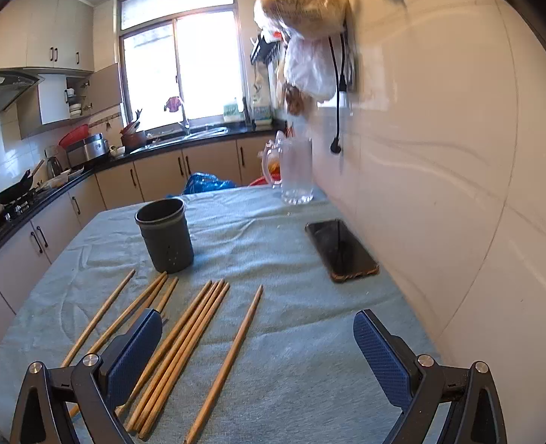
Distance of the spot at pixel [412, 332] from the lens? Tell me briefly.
Depth: 22.2 centimetres.

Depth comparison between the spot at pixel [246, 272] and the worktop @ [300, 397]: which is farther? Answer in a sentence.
That would be the spot at pixel [246, 272].

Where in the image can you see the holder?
[166, 235]

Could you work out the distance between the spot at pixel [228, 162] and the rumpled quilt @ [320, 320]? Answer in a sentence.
I can't answer that: there isn't a rumpled quilt in the photo.

